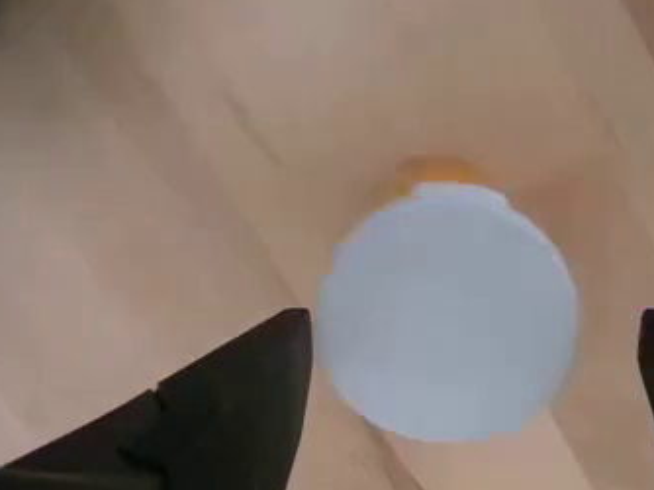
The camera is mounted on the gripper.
how wide would u say the orange bottle at (447, 316) is
I need it in inches. Format: JSON -> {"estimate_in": 1.8}
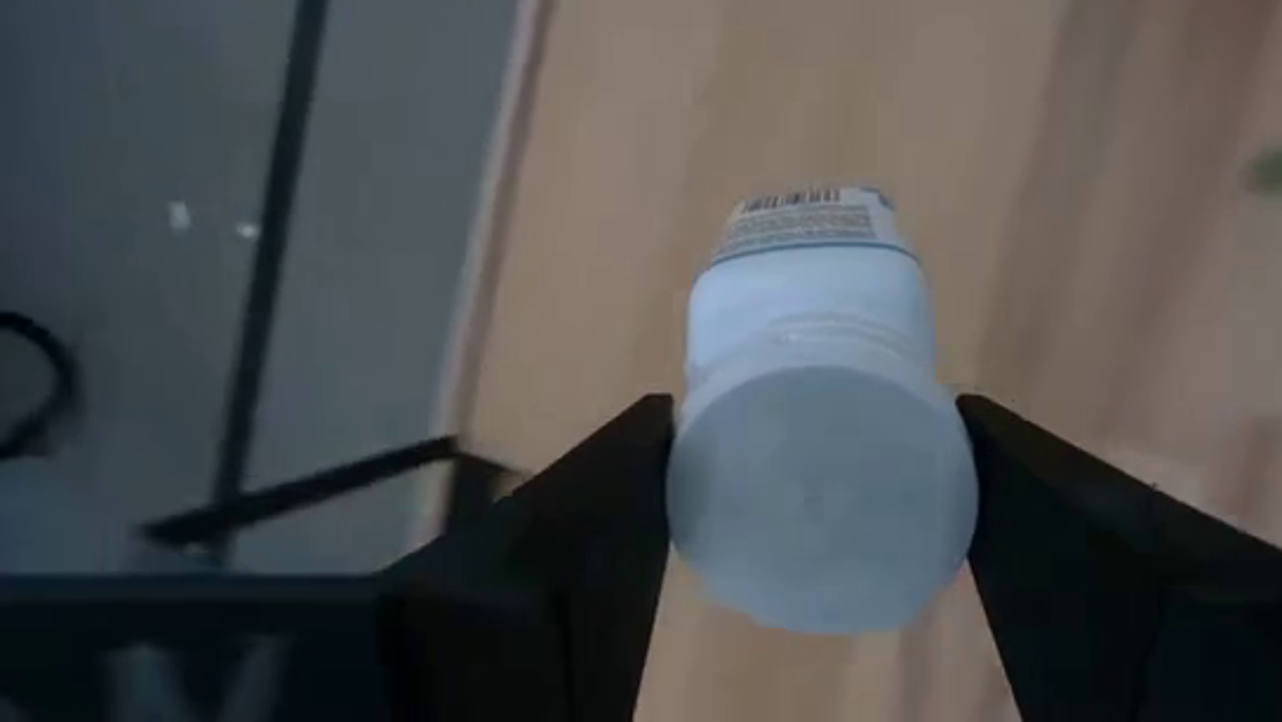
how wide would u say the white bottle at (817, 429) is
I need it in inches. Format: JSON -> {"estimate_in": 1.3}
